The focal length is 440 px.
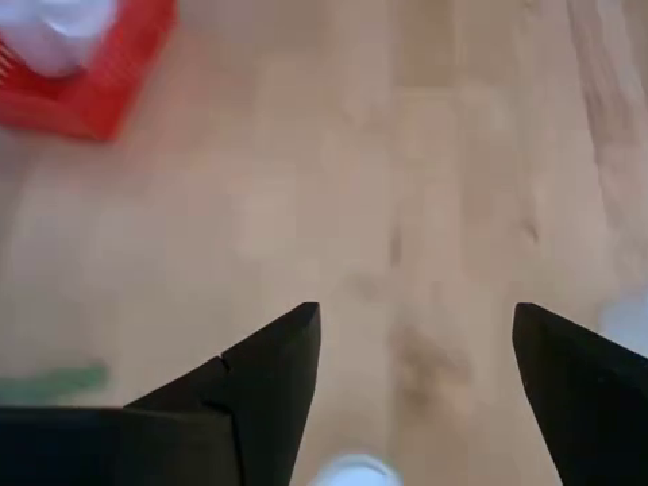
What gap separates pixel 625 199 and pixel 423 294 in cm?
16.2

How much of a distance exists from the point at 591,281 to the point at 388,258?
13.1 centimetres

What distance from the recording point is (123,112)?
315mm

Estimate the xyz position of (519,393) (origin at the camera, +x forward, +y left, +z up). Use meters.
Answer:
(0.240, -0.112, -0.087)

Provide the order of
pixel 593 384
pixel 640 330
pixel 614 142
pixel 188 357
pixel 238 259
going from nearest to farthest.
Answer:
pixel 593 384 → pixel 640 330 → pixel 188 357 → pixel 238 259 → pixel 614 142

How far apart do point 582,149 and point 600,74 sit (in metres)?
0.075

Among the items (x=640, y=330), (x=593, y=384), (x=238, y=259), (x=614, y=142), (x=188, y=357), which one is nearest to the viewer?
(x=593, y=384)

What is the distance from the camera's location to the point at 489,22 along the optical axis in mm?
345

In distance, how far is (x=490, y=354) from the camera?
0.815ft

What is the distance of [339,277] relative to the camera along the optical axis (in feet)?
0.885

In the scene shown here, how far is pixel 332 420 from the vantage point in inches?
9.42

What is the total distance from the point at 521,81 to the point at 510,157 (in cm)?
7.1

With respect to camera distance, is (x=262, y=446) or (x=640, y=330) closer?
(x=262, y=446)

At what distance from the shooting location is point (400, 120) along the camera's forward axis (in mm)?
312

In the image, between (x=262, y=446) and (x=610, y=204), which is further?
(x=610, y=204)

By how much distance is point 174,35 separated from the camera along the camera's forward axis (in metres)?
0.347

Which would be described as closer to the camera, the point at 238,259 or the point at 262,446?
the point at 262,446

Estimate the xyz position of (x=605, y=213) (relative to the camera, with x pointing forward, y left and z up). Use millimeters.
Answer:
(280, -192, 20)

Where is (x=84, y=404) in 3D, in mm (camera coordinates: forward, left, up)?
(244, 128, -87)

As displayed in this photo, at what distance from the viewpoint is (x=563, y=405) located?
76 mm

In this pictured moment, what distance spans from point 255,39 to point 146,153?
0.403 ft

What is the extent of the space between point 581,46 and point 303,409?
1.236 feet

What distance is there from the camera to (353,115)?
31.5cm
